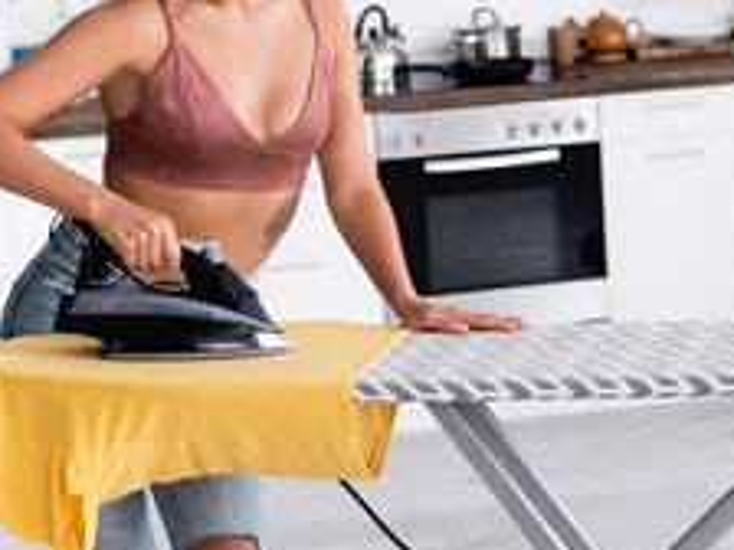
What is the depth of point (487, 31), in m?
7.395
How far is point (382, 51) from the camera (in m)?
7.184
